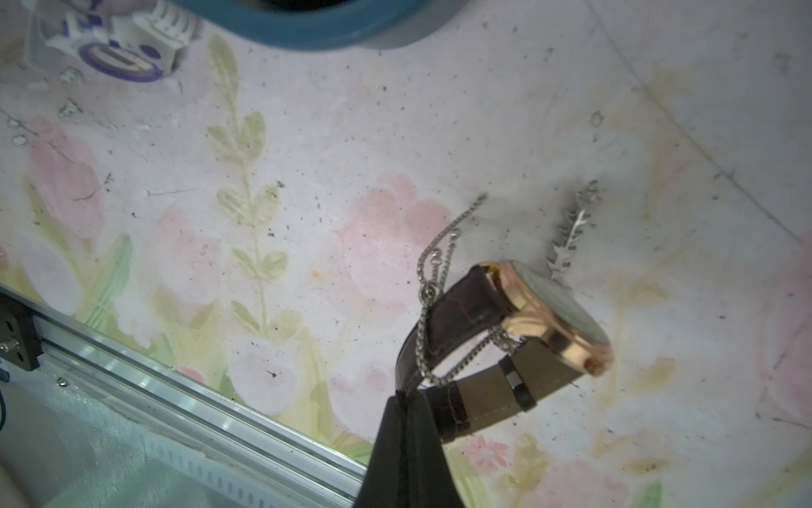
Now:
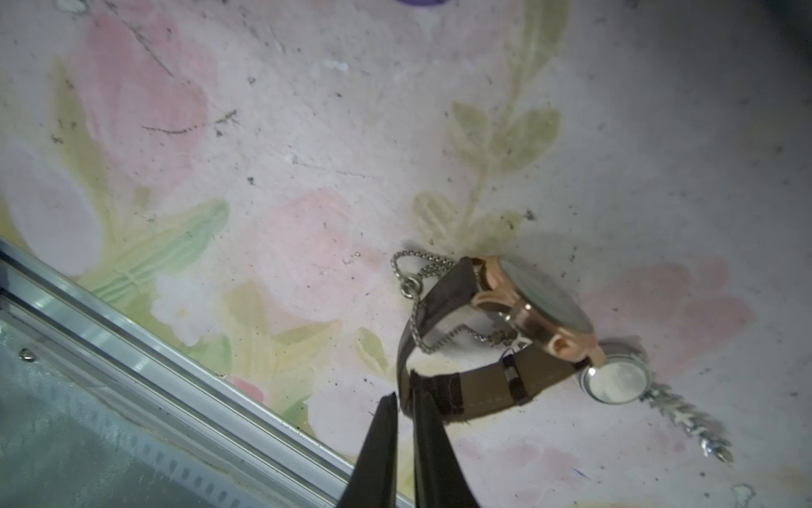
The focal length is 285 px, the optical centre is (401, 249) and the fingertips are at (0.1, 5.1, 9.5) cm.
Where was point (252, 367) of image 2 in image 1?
[186, 354]
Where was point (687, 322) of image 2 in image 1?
[412, 230]
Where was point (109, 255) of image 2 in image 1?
[85, 293]
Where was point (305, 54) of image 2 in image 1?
[127, 126]
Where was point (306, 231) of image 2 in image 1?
[173, 239]
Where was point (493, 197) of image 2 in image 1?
[255, 179]
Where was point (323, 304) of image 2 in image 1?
[204, 289]
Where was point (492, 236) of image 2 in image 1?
[268, 206]
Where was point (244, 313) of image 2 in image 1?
[166, 312]
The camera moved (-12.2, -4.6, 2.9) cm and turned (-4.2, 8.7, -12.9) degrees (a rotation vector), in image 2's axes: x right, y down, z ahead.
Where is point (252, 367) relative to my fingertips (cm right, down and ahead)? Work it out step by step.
In image 1: (186, 354)
Lens distortion: small
Corrected for the turn = (186, 354) rotated by (4.2, -8.7, 12.9) degrees = (95, 283)
Shift in x = 95 - 252 = -157 px
Pixels from centre = 95 - 401 = -306 px
Depth = (focal length × move right - pixels from centre × move ahead) / shift = (285 × (-12.2) - (-306) × 2.9) / (-157) = (-3477 - (-887.4)) / (-157) = -2589.6 / (-157) = 16.5 cm
Right of the camera ≈ -8.6 cm
Down from the camera ≈ 6.4 cm
Offset = (right, down, depth) - fingertips = (-8.6, 6.4, 16.5) - (0.1, 5.1, 9.5) = (-8.7, 1.3, 7.0) cm
Between the fingers? no
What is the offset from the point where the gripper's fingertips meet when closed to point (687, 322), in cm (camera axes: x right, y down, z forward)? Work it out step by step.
In image 1: (412, 230)
Lens distortion: small
Corrected for the turn = (412, 230) rotated by (4.2, -8.7, 12.9) degrees = (375, 207)
Shift in x = 375 - 687 = -312 px
Pixels from centre = 375 - 401 = -26 px
Depth = (focal length × move right - pixels from centre × move ahead) / shift = (285 × (-12.2) - (-26) × 2.9) / (-312) = (-3477 - (-75.4)) / (-312) = -3401.6 / (-312) = 10.9 cm
Right of the camera ≈ 11.0 cm
Down from the camera ≈ 2.6 cm
Offset = (right, down, depth) - fingertips = (11.0, 2.6, 10.9) - (0.1, 5.1, 9.5) = (10.9, -2.5, 1.4) cm
Between the fingers? no
